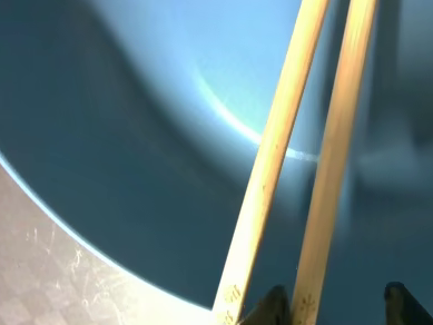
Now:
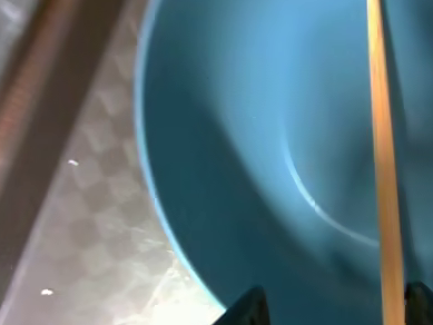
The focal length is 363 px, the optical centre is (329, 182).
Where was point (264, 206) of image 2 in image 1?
[155, 107]
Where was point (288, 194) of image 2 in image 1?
[186, 93]
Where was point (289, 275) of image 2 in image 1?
[181, 189]
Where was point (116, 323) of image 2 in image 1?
[13, 233]
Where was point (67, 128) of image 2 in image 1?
out of view
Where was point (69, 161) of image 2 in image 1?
out of view
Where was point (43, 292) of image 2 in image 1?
out of view
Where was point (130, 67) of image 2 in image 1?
out of view
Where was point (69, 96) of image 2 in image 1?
out of view
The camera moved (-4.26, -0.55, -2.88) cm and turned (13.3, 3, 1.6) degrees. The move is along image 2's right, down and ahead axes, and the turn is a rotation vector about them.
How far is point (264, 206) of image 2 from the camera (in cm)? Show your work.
Match in image 1: (155, 107)
Lens distortion: small
Corrected for the turn = (155, 107) rotated by (-13.3, -3, -1.6) degrees = (134, 197)
Shift in x = 134 - 264 = -130 px
Pixels from centre = 134 - 329 = -195 px
Depth = (focal length × move right - pixels from centre × move ahead) / shift = (363 × (-4.26) - (-195) × (-2.88)) / (-130) = (-1546.38 - 561.6) / (-130) = -2107.98 / (-130) = 16.2 cm
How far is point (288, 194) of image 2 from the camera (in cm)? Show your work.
Match in image 1: (186, 93)
Lens distortion: small
Corrected for the turn = (186, 93) rotated by (-13.3, -3, -1.6) degrees = (167, 182)
Shift in x = 167 - 288 = -121 px
Pixels from centre = 167 - 329 = -162 px
Depth = (focal length × move right - pixels from centre × move ahead) / shift = (363 × (-4.26) - (-162) × (-2.88)) / (-121) = (-1546.38 - 466.56) / (-121) = -2012.94 / (-121) = 16.6 cm
